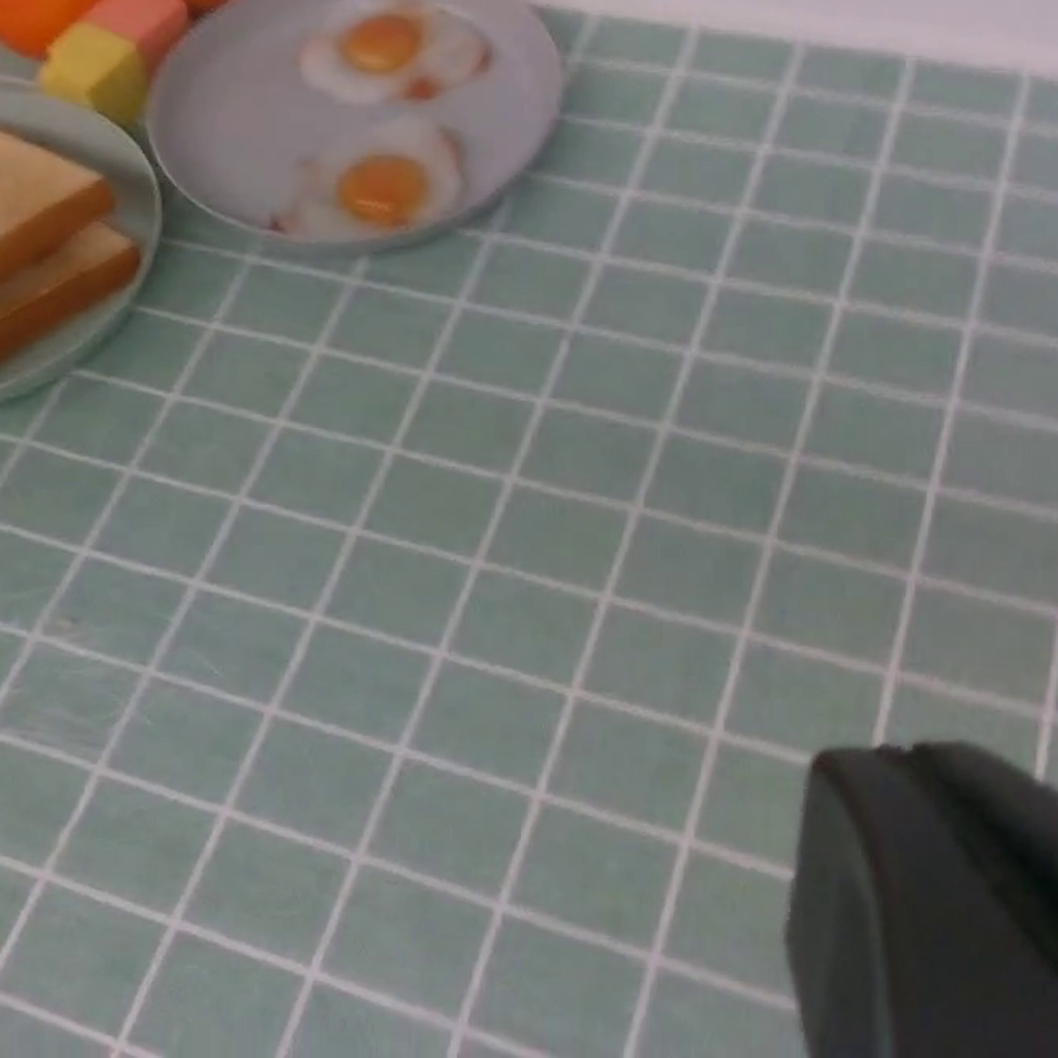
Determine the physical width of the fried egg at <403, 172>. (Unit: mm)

79 millimeters

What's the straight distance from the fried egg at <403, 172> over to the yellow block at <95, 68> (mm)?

151 millimeters

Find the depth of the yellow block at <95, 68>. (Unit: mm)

666 millimeters

